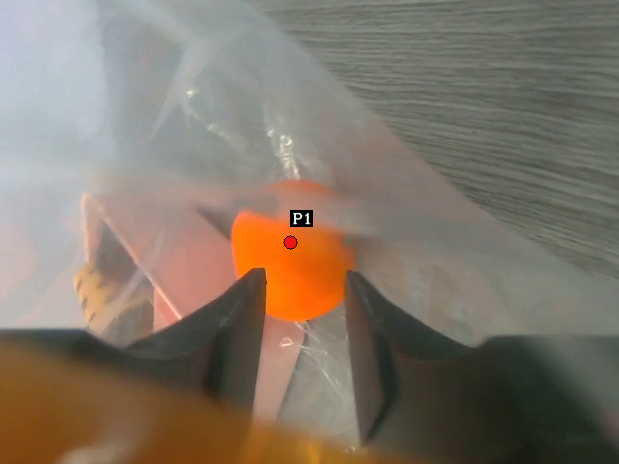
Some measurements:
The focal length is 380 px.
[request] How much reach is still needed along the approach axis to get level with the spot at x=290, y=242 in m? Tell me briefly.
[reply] About 0.030m.
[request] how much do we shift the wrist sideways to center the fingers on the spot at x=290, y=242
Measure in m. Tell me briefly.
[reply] For the spot at x=290, y=242: 0.007m left.
